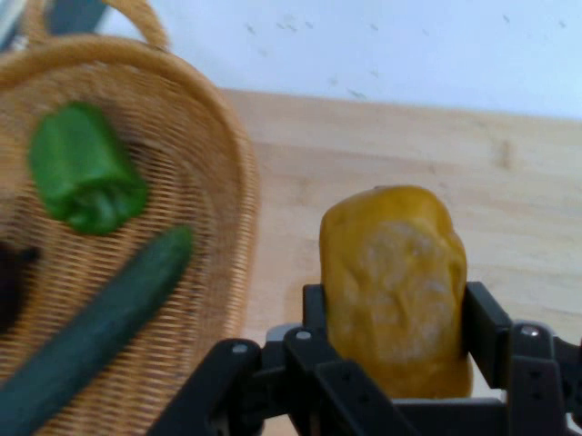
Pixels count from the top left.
Question: Is the wicker basket seen at x=218, y=163 less than 24 cm from the camera? (Y/N)
Answer: N

Question: Quick sanity check: the green bell pepper seen at x=82, y=173 more than 60 cm out from the camera? (Y/N)
Answer: N

Question: Estimate the distance between the camera and the dark green cucumber seen at x=92, y=327. [cm] A rough figure will do. Tell me briefly.
Answer: I'd estimate 34 cm.

Question: What distance is the wooden cutting board seen at x=409, y=145 from the camera at (cm)? A rough figure will do. Tell me briefly.
Answer: It's roughly 41 cm from the lens.

Question: Tell me the distance from the camera to pixel x=486, y=108. [cm] A rough figure will do. Tell me briefly.
Answer: It's 41 cm away.

Question: From the camera's viewpoint, is pixel x=75, y=179 closer in than pixel x=212, y=384? (Y/N)
Answer: N

Question: Looking at this photo, what's the depth of pixel x=328, y=81 (cm)? A rough figure will do. Tell me briefly.
Answer: It's 44 cm away.

